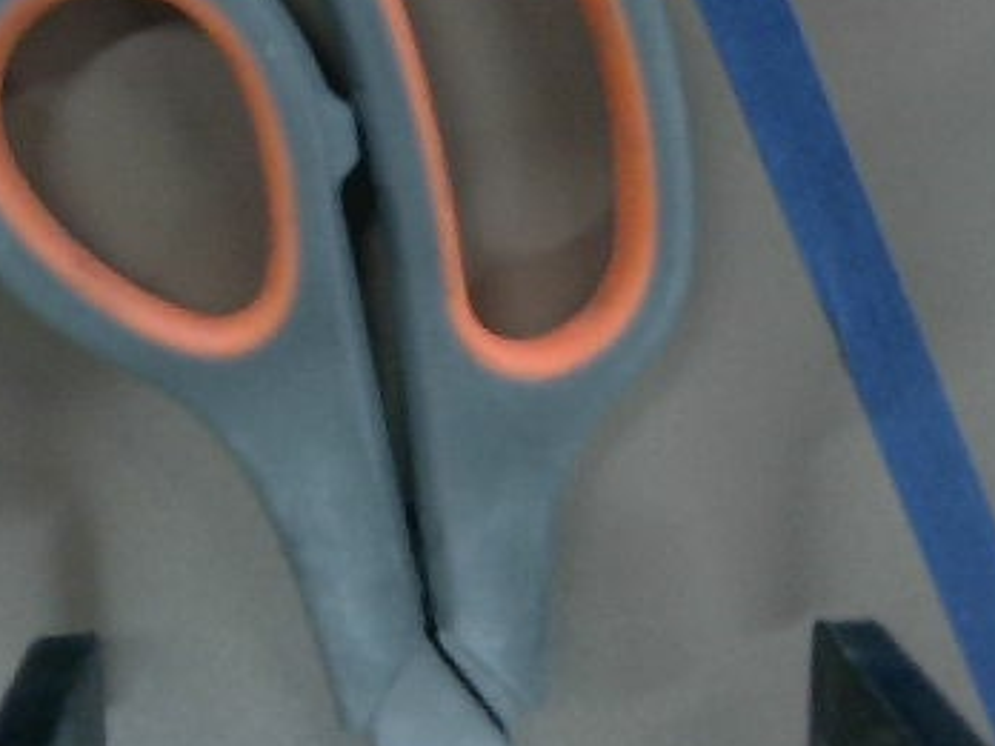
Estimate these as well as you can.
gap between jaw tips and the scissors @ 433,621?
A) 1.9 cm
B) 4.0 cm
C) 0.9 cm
A
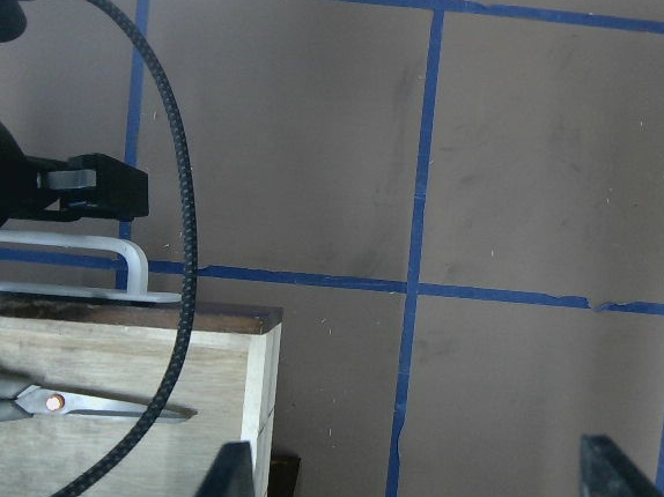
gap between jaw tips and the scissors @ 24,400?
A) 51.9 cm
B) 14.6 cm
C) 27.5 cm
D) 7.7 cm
C
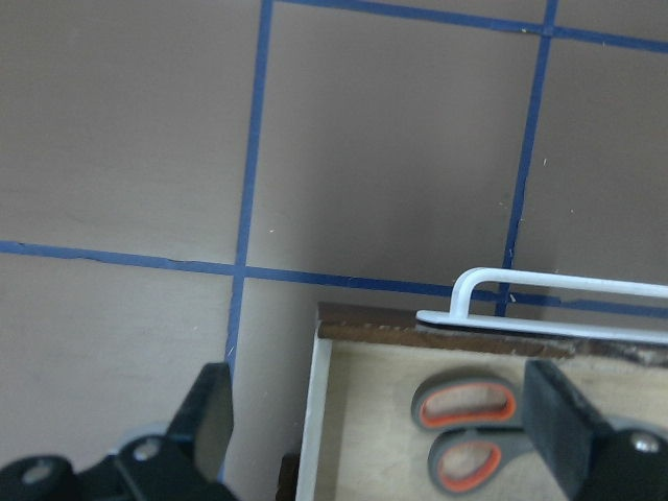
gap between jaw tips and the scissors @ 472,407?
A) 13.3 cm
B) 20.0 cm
B
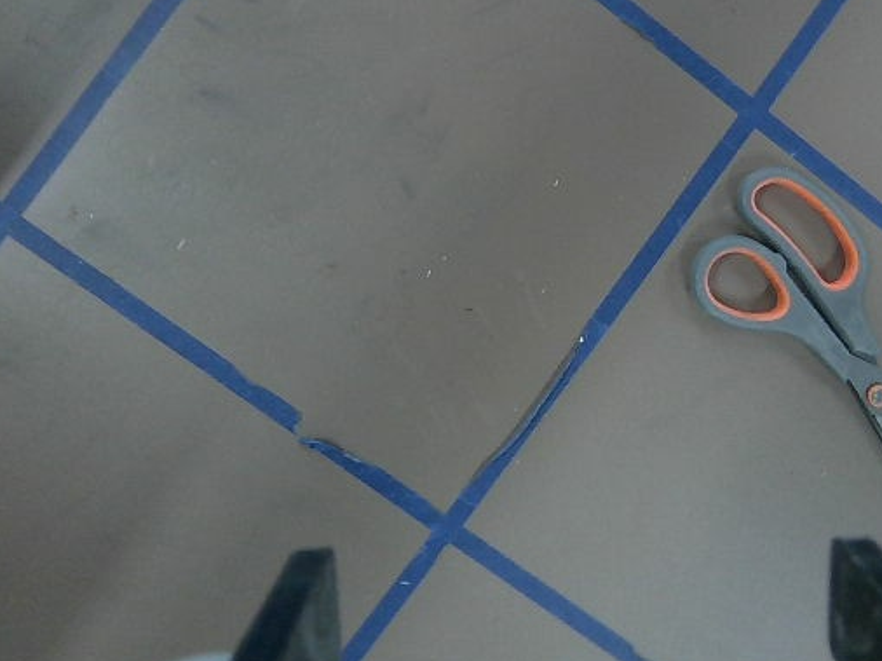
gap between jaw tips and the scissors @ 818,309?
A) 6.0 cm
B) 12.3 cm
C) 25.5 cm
C
